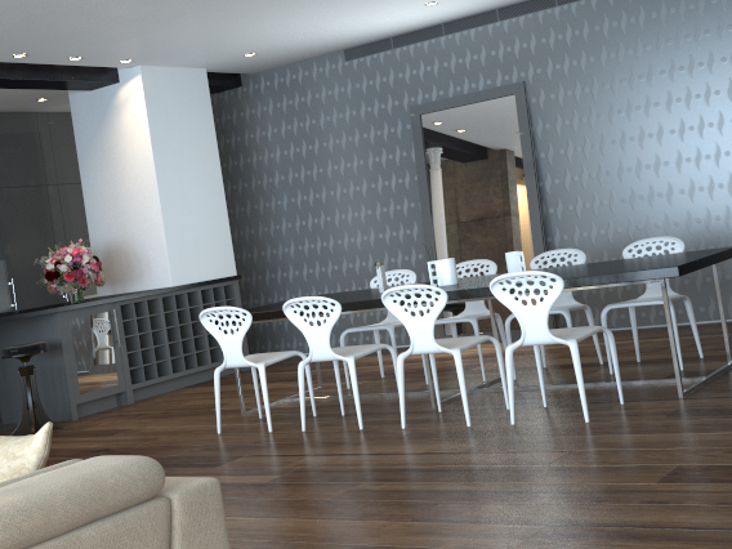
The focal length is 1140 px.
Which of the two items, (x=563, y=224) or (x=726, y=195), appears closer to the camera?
(x=726, y=195)

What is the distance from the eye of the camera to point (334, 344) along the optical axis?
11724mm

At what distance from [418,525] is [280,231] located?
7.60 metres

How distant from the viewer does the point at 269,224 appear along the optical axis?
473 inches

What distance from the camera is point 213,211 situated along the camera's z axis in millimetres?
10978

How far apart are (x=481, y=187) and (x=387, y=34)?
1.73 m

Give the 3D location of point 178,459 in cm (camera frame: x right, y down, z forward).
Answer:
(-111, 109, 682)

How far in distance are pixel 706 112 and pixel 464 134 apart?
2203mm

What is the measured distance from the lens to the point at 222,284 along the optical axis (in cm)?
1105

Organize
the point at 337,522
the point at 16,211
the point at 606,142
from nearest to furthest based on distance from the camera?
1. the point at 337,522
2. the point at 606,142
3. the point at 16,211

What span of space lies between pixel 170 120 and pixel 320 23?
1.84 m

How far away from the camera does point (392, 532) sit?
4.50 m

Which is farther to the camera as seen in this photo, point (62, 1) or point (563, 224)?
point (563, 224)

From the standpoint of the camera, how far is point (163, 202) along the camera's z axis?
34.1 feet

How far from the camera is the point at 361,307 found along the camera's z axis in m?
7.42

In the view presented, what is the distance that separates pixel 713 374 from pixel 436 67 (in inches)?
188

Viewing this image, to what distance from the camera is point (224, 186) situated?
1228 cm

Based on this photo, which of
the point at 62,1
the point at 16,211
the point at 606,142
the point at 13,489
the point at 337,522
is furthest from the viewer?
the point at 16,211

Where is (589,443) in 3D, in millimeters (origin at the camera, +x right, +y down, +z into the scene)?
(1068, 807, 5608)

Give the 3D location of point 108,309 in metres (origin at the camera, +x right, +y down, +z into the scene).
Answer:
(-2.21, 0.30, 9.78)

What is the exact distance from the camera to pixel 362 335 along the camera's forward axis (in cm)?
1152

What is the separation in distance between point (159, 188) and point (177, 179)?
27 centimetres

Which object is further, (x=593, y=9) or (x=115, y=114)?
(x=115, y=114)
